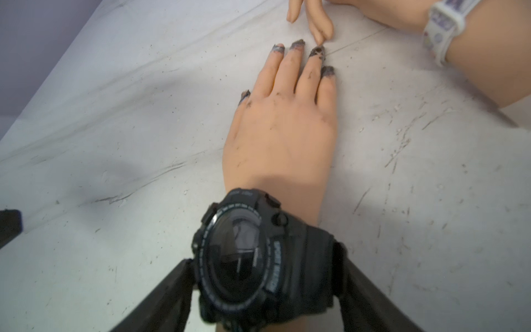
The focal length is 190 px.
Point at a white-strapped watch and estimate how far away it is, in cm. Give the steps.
Location: (448, 12)
Opposite edges: (429, 15), (461, 33)
Apparent size = √((461 − 429)² + (33 − 15)²) = 37 px
Actual size ≈ 1.8 cm
Depth = focal length × actual size / apparent size = 190 × 1.8 / 37 = 9.2 cm
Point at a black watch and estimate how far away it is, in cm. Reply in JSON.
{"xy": [262, 263], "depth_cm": 7.2}
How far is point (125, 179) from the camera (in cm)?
20.3
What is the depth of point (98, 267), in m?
0.172
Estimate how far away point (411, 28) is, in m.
0.118
